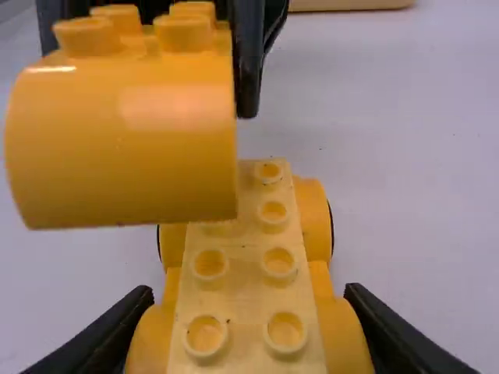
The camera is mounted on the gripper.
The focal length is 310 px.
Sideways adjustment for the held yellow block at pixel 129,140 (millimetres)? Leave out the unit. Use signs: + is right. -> -18
